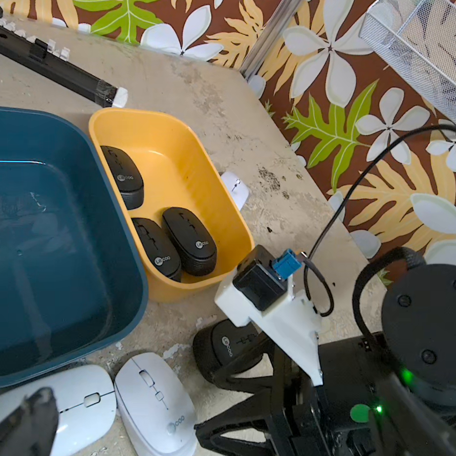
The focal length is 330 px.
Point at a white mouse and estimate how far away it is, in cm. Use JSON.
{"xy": [156, 408], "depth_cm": 28.9}
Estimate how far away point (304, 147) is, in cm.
87.0
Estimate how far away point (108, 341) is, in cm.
26.0
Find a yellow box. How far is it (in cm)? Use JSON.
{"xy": [160, 141], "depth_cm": 50.0}
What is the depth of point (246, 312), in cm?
22.4
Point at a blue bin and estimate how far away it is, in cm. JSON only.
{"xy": [26, 288], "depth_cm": 30.9}
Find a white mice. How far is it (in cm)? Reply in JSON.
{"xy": [81, 386], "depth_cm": 27.2}
